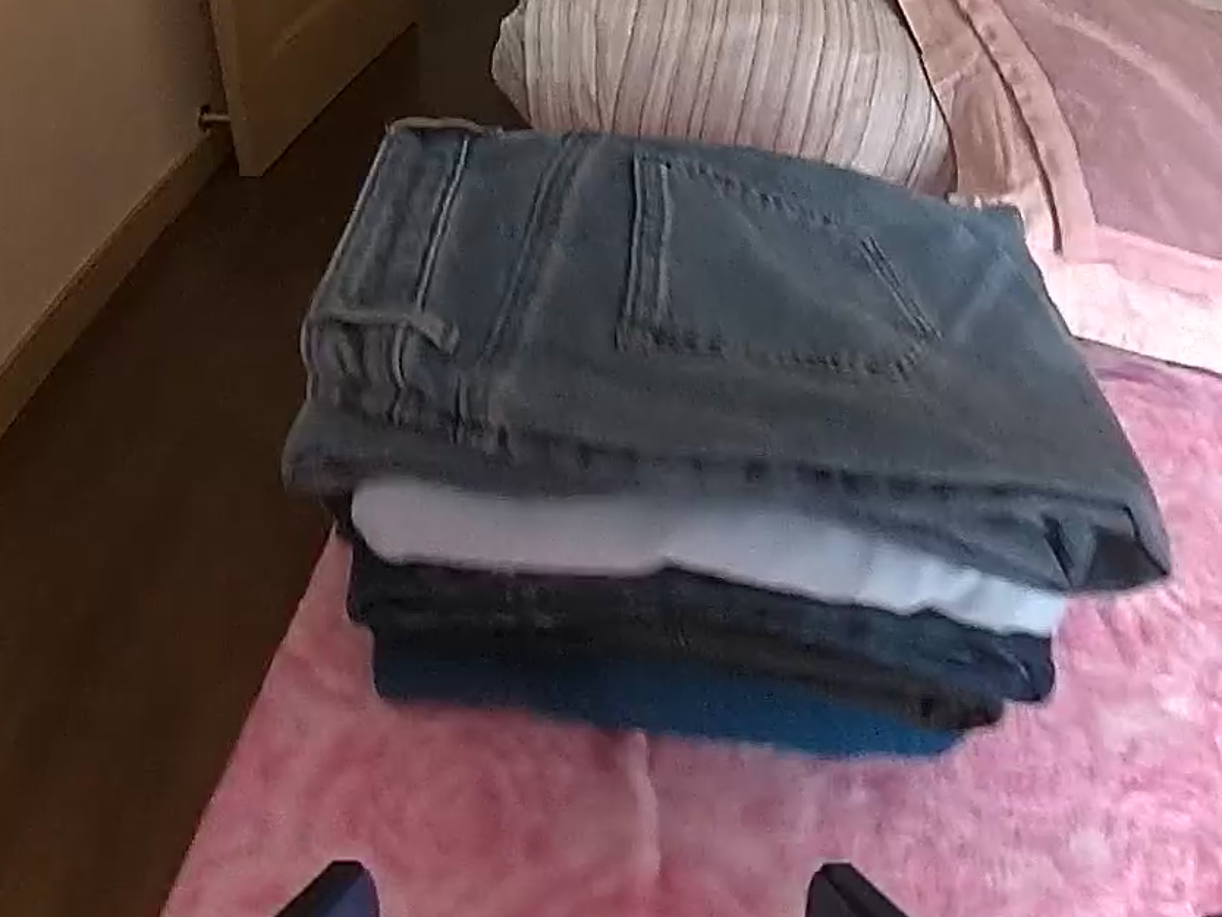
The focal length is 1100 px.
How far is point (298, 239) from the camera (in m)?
1.578
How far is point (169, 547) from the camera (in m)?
1.223
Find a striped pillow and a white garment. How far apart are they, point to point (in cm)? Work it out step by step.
Striped pillow: pixel (715, 38), depth ≈ 70.9 cm
White garment: pixel (688, 550), depth ≈ 38.1 cm
Offset across the image ≈ 40.0 cm
Depth offset = 70.9 - 38.1 = 32.8 cm
Distance = √(offset across the image² + depth offset²) = √(40.0² + 32.8²) = 51.7 cm
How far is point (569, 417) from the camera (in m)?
0.355
